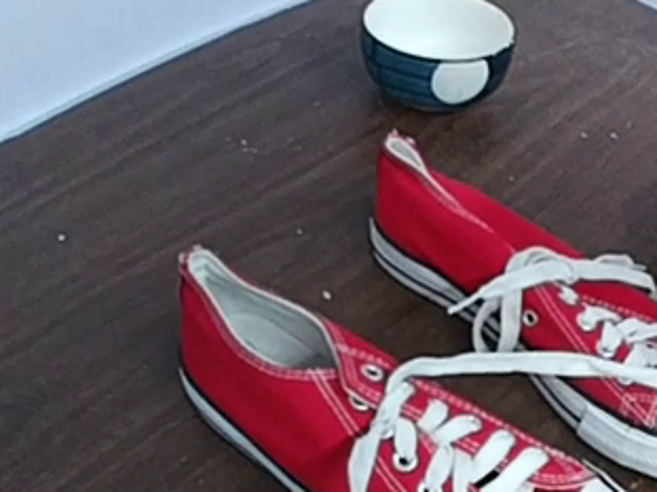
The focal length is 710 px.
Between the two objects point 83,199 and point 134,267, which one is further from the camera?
point 83,199

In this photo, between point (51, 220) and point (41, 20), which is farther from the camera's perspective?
point (41, 20)

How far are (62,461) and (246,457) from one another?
9.4 centimetres

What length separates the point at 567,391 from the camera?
322 millimetres

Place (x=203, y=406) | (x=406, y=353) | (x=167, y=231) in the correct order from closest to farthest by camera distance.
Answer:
(x=203, y=406) < (x=406, y=353) < (x=167, y=231)

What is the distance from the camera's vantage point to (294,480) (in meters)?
0.298

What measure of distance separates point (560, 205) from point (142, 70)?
35.6 cm

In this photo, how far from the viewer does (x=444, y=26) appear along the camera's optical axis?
0.533 metres

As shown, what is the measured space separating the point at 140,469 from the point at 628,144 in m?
0.405

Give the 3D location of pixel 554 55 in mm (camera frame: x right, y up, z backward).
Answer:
(195, 169, -587)

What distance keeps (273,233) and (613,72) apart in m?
0.341

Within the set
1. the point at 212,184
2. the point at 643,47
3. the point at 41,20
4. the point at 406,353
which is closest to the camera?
the point at 406,353

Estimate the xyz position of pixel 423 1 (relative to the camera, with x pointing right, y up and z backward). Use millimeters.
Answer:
(72, 193, -534)

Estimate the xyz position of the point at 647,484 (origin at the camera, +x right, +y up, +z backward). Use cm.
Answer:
(15.6, -11.6, -31.1)

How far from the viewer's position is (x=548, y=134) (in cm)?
50.7

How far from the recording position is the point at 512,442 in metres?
0.279

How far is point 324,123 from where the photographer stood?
51.4cm

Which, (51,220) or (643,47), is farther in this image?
(643,47)

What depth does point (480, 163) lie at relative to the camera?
18.97 inches

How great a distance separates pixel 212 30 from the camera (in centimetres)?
62.5

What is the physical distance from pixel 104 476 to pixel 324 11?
1.538 ft

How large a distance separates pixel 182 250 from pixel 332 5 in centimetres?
33.4

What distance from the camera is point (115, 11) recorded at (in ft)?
1.821
